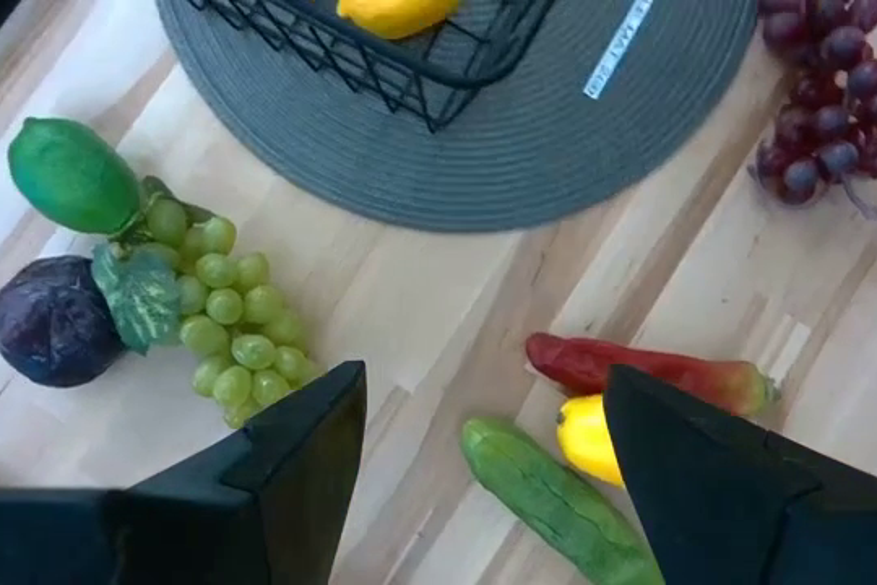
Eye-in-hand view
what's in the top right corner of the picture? a bunch of dark red grapes
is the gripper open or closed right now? the gripper is open, with a wide gap between its fingers.
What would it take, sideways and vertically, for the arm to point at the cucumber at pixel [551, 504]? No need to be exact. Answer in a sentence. The move is 4 cm to the right and 13 cm down.
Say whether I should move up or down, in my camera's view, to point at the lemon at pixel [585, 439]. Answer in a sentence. The answer is down.
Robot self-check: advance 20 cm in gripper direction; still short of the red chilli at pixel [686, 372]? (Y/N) N.
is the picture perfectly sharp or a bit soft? a bit soft
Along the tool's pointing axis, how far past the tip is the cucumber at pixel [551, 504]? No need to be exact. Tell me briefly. 12 cm along the approach axis.
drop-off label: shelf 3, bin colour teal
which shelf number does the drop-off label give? shelf 3
